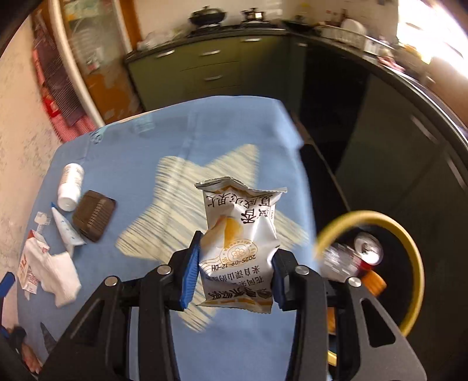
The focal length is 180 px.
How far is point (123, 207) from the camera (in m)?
0.215
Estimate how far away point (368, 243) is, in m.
0.220
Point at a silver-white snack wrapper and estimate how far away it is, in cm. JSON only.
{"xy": [240, 243], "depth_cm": 9.3}
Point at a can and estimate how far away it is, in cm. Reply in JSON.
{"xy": [368, 249], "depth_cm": 21.4}
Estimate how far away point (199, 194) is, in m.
0.213
